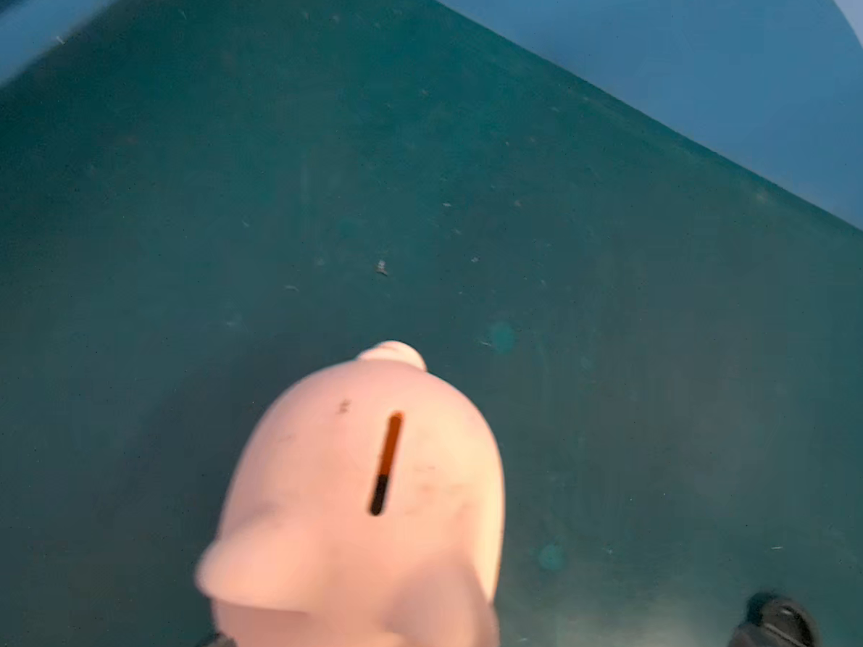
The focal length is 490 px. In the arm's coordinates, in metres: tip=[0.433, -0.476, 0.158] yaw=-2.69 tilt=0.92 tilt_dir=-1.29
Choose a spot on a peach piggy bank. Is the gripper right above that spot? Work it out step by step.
Peach piggy bank: pixel (348, 572)
Spot straight below the gripper: (447, 609)
Error right in the image: about -0.028 m
Error up in the image: about 0.009 m
Image right, in the arm's axes = (cos(yaw), sin(yaw)) = (cos(-2.69), sin(-2.69)) = (-0.900, -0.436)
Image up, in the arm's axes = (-sin(yaw), cos(yaw)) = (0.436, -0.900)
Move = error right * image right + error up * image up = -0.028 * (-0.900, -0.436) + 0.009 * (0.436, -0.900) = (0.029, 0.004) m
Target = tip + move = (0.433, -0.476) + (0.029, 0.004) = (0.462, -0.472) m
Length of the move = sqrt(0.029^2 + 0.004^2) = 0.029 m
Lined up (within 0.02 m)? 0.029 >= 0.02, so no
